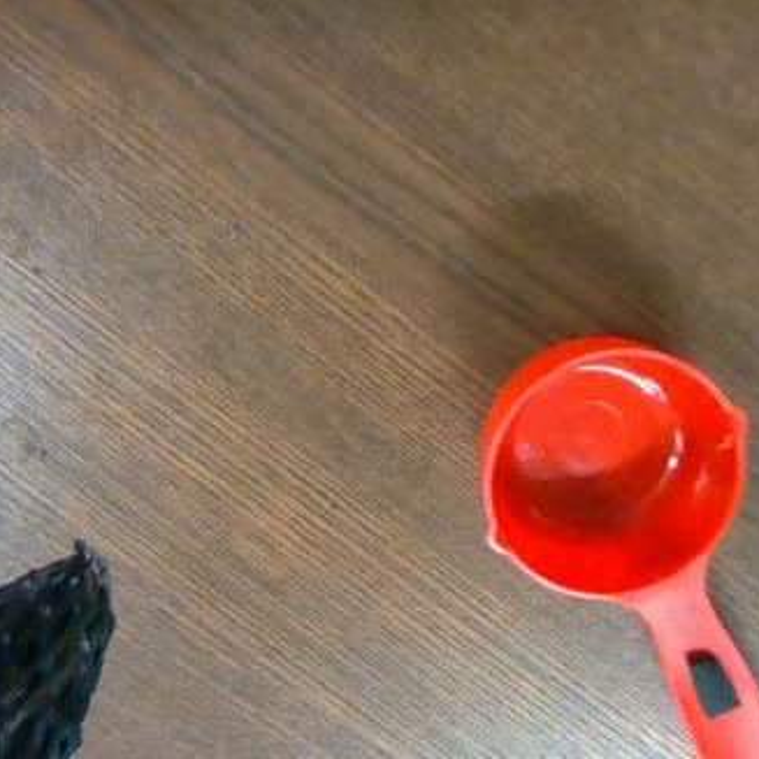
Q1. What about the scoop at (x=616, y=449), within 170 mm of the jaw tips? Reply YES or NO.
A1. YES

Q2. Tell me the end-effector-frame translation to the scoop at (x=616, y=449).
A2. 36 mm to the right / 36 mm down / 89 mm forward

